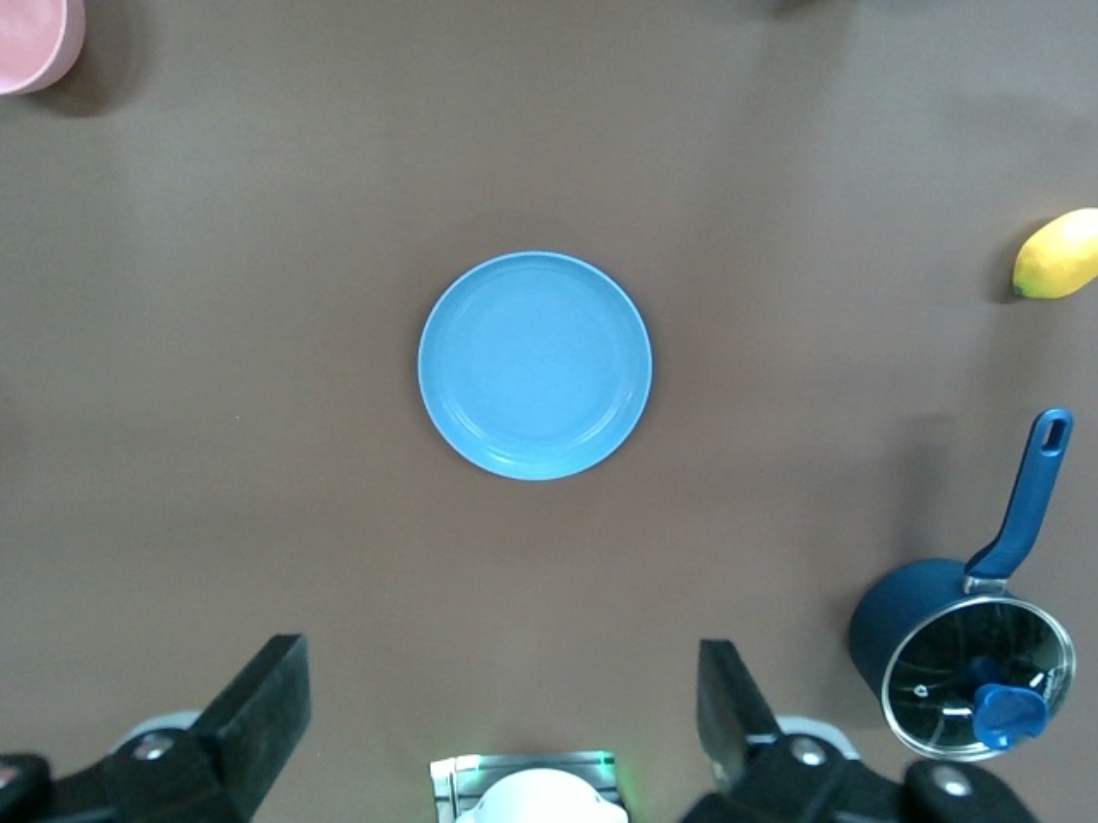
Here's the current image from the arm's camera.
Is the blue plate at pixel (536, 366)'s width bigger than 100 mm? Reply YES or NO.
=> YES
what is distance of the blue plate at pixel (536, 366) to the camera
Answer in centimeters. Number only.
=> 58.6
